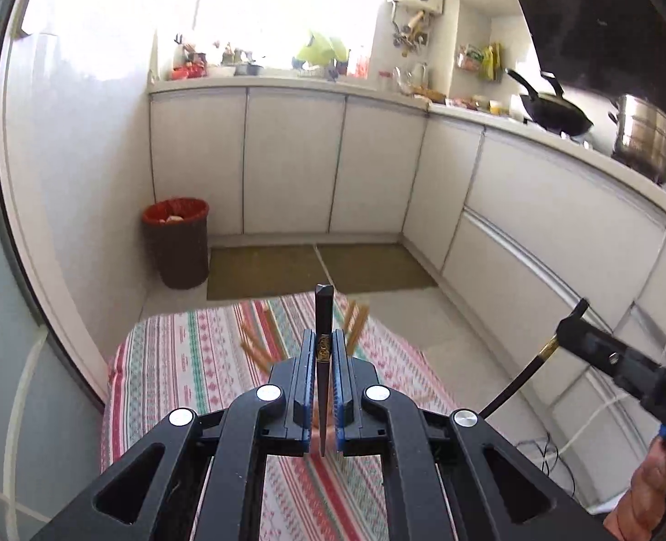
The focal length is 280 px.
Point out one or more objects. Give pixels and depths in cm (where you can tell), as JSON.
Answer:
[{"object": "wok", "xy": [549, 107]}, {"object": "red-lined bin", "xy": [176, 240], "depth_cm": 87.1}, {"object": "table", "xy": [188, 349], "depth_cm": 47.3}, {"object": "black chopstick", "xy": [323, 309]}, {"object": "steel pot", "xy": [641, 134]}, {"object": "white cabinets", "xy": [293, 158], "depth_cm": 109.6}]

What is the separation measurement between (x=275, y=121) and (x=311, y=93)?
0.609 ft

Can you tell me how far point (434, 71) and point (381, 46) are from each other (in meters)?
0.359

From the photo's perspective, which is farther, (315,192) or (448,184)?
(315,192)

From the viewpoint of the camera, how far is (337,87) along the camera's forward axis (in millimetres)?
959

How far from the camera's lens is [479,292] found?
945 mm

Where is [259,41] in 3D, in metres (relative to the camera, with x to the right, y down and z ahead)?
(-0.412, -1.322, 1.188)

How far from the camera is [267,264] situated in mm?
1216

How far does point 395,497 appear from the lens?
45 millimetres

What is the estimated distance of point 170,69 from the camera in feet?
2.743

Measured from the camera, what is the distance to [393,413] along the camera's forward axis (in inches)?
2.71

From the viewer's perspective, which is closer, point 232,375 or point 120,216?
point 232,375

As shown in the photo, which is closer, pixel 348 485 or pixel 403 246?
pixel 348 485

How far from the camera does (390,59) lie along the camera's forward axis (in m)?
1.370

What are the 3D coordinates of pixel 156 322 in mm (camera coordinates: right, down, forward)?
(-373, 111, 509)

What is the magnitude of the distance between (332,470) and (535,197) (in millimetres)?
861

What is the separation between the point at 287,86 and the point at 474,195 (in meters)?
0.823

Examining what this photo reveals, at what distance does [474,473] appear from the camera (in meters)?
0.044
